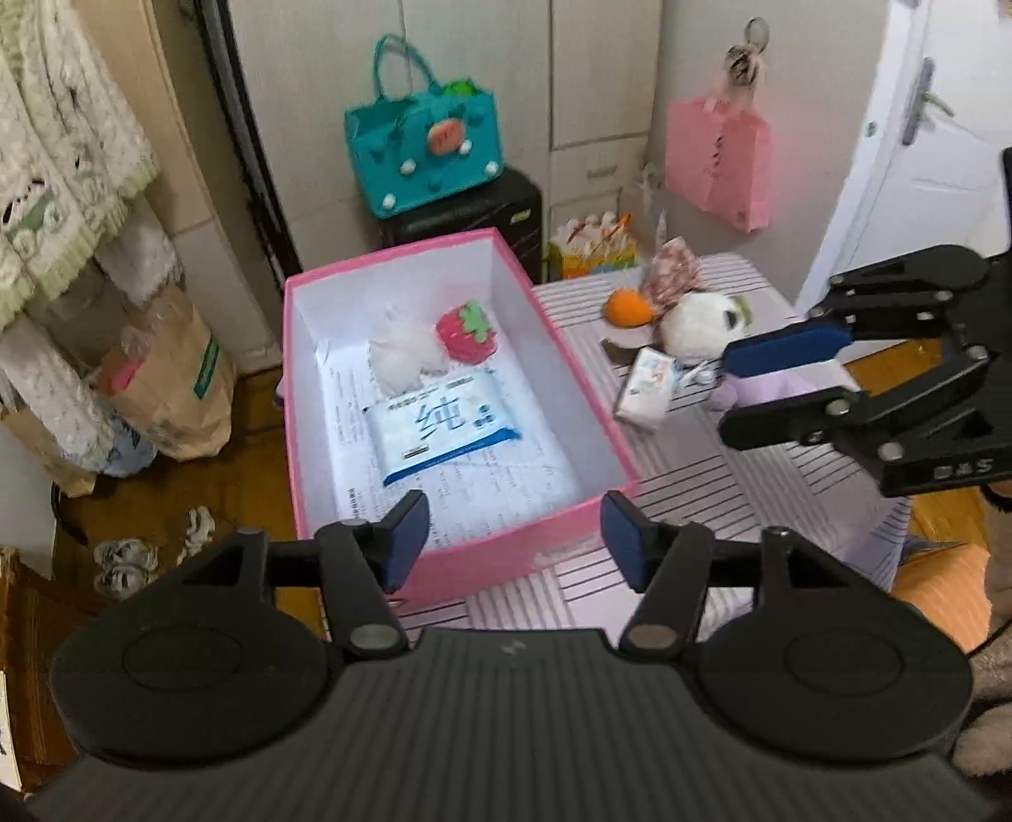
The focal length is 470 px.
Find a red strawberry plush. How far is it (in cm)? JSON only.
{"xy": [465, 332], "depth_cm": 44.7}
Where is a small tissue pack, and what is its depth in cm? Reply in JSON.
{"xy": [652, 392], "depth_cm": 41.8}
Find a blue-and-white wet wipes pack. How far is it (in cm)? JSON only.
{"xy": [443, 430], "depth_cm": 39.7}
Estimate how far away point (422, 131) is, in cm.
78.0
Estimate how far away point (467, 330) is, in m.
0.45
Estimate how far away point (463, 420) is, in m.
0.40
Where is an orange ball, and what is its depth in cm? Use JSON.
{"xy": [627, 308], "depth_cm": 48.1}
